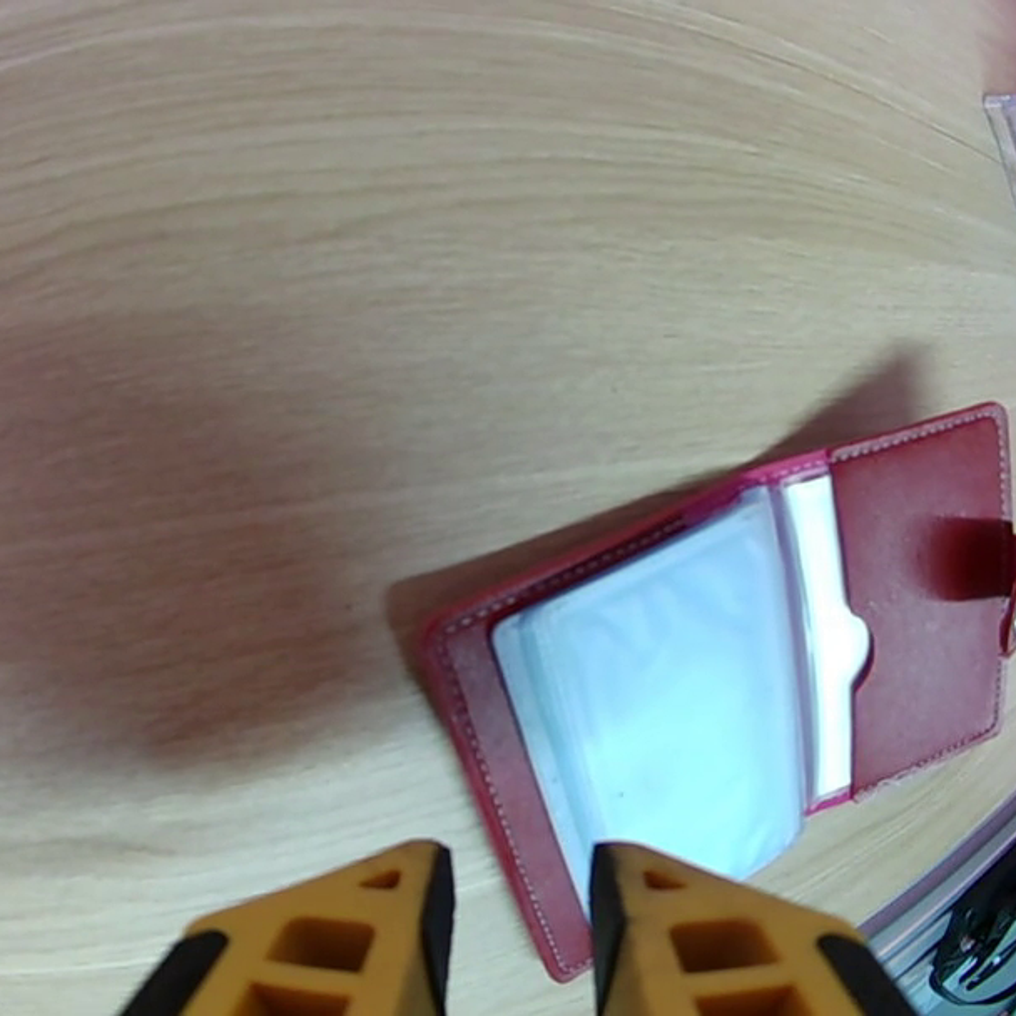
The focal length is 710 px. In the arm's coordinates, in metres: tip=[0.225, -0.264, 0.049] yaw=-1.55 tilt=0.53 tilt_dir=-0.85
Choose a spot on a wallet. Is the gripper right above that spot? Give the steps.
Wallet: at (690, 682)
Going straight down, the gripper lands at: (428, 746)
Offset right in the image ≈ 0.051 m
Offset up in the image ≈ 0.009 m
Image right, in the arm's axes = (cos(yaw), sin(yaw)) = (cos(-1.55), sin(-1.55)) = (0.021, -1.000)
Image up, in the arm's axes = (-sin(yaw), cos(yaw)) = (1.000, 0.021)
Move = offset right * image right + offset up * image up = 0.051 * (0.021, -1.000) + 0.009 * (1.000, 0.021) = (0.010, -0.051) m
New position = tip + move = (0.225, -0.264) + (0.010, -0.051) = (0.235, -0.315) m
Distance to move = sqrt(0.010^2 + (-0.051)^2) = 0.052 m
Lined up (within 0.02 m)? 0.052 >= 0.02, so no
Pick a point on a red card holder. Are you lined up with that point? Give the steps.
Red card holder: at (946, 587)
Going straight down, the gripper lands at: (428, 746)
Offset right in the image ≈ 0.129 m
Offset up in the image ≈ 0.021 m
Image right, in the arm's axes = (cos(yaw), sin(yaw)) = (cos(-1.55), sin(-1.55)) = (0.021, -1.000)
Image up, in the arm's axes = (-sin(yaw), cos(yaw)) = (1.000, 0.021)
Move = offset right * image right + offset up * image up = 0.129 * (0.021, -1.000) + 0.021 * (1.000, 0.021) = (0.024, -0.129) m
New position = tip + move = (0.225, -0.264) + (0.024, -0.129) = (0.249, -0.393) m
Distance to move = sqrt(0.024^2 + (-0.129)^2) = 0.131 m
Lined up (within 0.02 m)? 0.131 >= 0.02, so no
